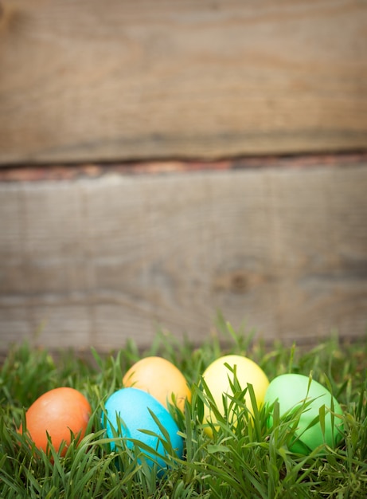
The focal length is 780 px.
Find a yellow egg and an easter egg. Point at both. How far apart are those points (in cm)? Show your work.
Yellow egg: pixel (224, 380), depth ≈ 49.3 cm
Easter egg: pixel (141, 424), depth ≈ 46.6 cm
Difference in the image plane ≈ 5.6 cm
Depth difference = 49.3 - 46.6 = 2.7 cm
Distance = sqrt(difference in the image plane^2 + depth difference^2) = sqrt(5.6^2 + 2.7^2) = 6.2 cm
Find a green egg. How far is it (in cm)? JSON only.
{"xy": [312, 406], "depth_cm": 47.0}
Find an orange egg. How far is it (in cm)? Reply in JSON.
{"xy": [57, 418], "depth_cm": 47.8}
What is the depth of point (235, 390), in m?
0.468
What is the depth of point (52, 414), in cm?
47.8
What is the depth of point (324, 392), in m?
0.479
